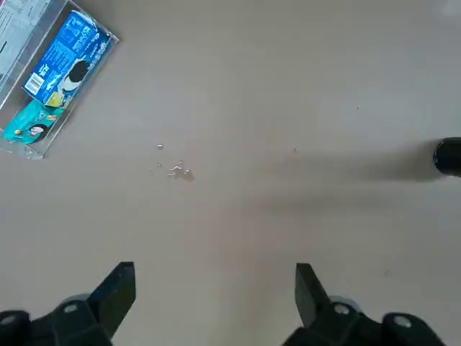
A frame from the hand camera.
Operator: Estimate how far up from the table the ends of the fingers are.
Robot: The tips are 47.3 centimetres up.
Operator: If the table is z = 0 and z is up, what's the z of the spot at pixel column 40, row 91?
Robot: It's 7.1 centimetres up.
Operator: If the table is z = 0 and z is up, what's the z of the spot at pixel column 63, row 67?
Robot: Its height is 6.7 centimetres.
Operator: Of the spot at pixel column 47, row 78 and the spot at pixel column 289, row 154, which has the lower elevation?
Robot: It's the spot at pixel column 289, row 154.
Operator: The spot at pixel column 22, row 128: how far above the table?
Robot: Its height is 5.8 centimetres.
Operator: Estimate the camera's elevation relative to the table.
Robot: The camera is at 62.0 centimetres.
